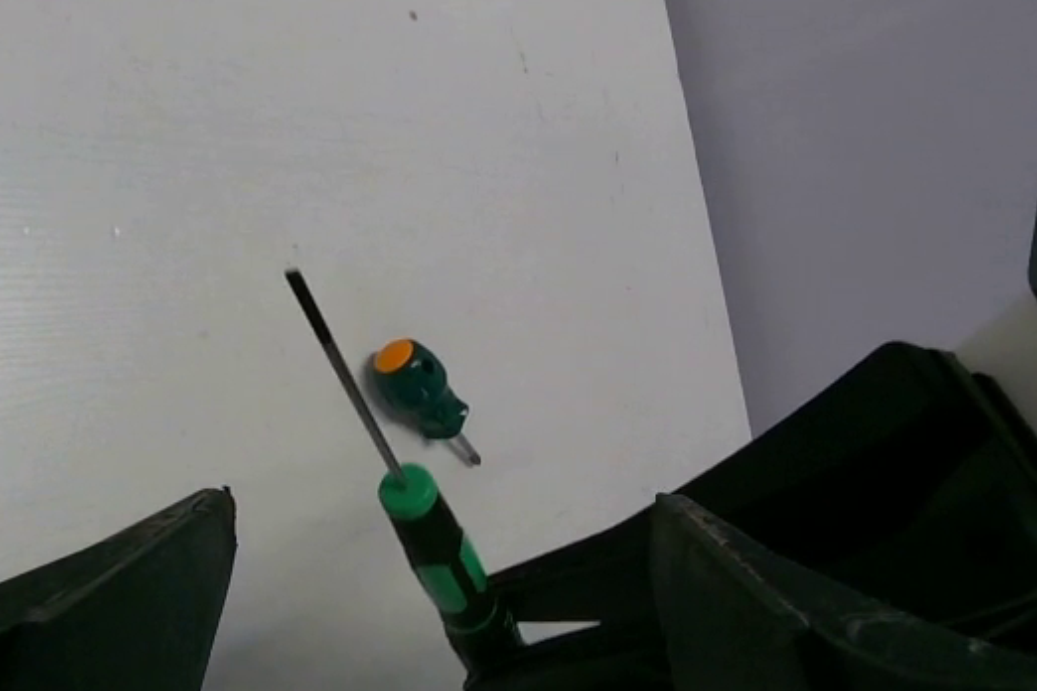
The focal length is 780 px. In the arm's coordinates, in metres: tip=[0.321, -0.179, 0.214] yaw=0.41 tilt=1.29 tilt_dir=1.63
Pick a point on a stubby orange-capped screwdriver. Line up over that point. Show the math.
Stubby orange-capped screwdriver: pixel (416, 386)
Where the gripper would land: (437, 510)
Offset right in the picture: about 0.160 m, after correcting for the viewing angle (in raw pixels, the point is left of the landing spot)
Offset up in the picture: about 0.092 m
Picture right, in the arm's axes = (cos(yaw), sin(yaw)) = (cos(0.41), sin(0.41)) = (0.917, 0.399)
Picture up, in the arm's axes = (-sin(yaw), cos(yaw)) = (-0.399, 0.917)
Move = offset right * picture right + offset up * picture up = 0.160 * (0.917, 0.399) + 0.092 * (-0.399, 0.917) = (0.110, 0.148) m
Target = tip + move = (0.321, -0.179) + (0.110, 0.148) = (0.431, -0.031) m
Length of the move = sqrt(0.110^2 + 0.148^2) = 0.184 m
Already lined up (within 0.02 m)? 0.184 >= 0.02, so no
